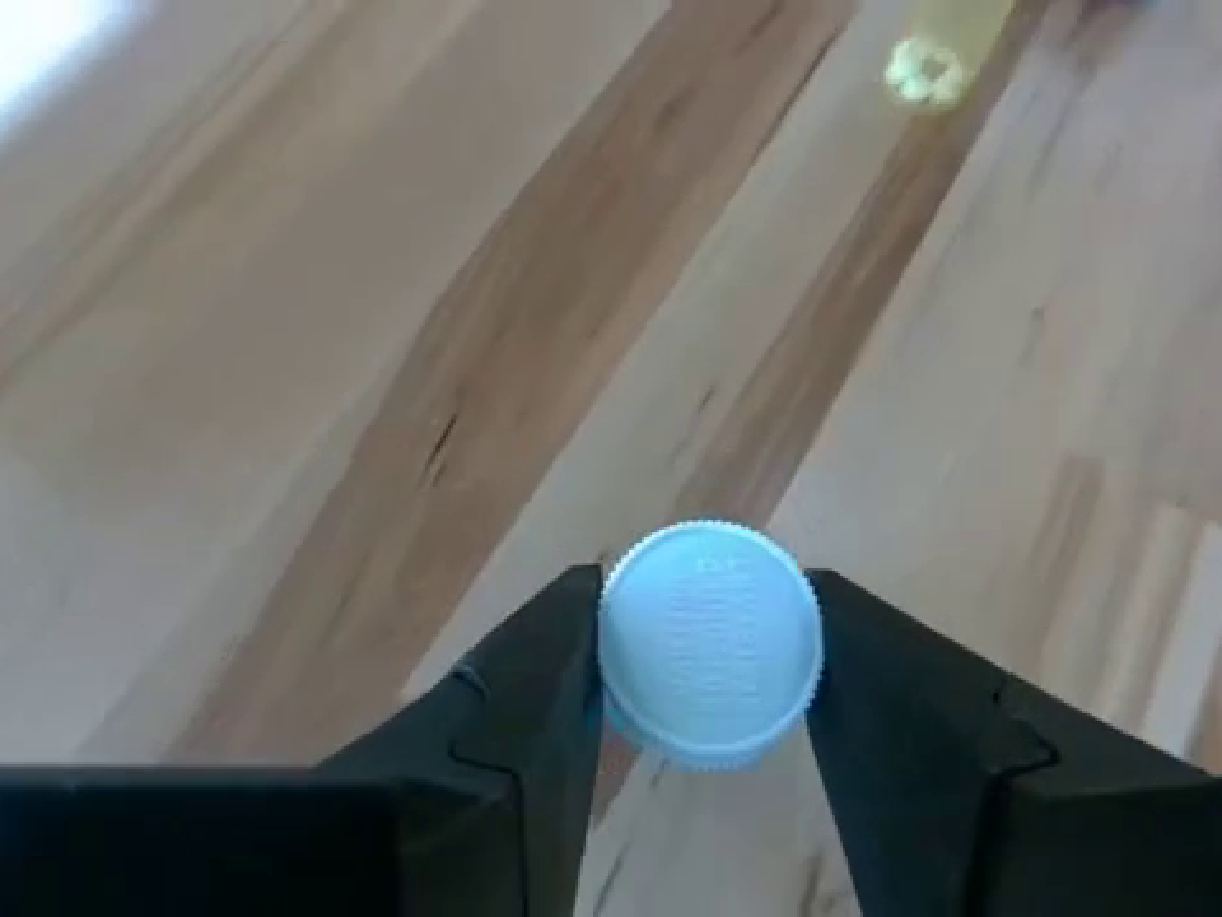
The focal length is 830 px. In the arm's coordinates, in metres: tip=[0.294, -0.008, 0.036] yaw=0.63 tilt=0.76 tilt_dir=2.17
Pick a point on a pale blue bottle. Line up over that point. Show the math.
Pale blue bottle: at (709, 645)
Where the gripper would land: (715, 609)
Offset right in the image ≈ -0.003 m
Offset up in the image ≈ -0.008 m
Image right, in the arm's axes = (cos(yaw), sin(yaw)) = (cos(0.63), sin(0.63)) = (0.808, 0.589)
Image up, in the arm's axes = (-sin(yaw), cos(yaw)) = (-0.589, 0.808)
Move = offset right × image right + offset up × image up = -0.003 × (0.808, 0.589) + (-0.008) × (-0.589, 0.808) = (0.002, -0.008) m
New position = tip + move = (0.294, -0.008) + (0.002, -0.008) = (0.296, -0.016) m
Length of the move = √(0.002² + (-0.008)²) = 0.008 m
Lined up before the move (within 0.02 m)? 0.008 < 0.02, so yes
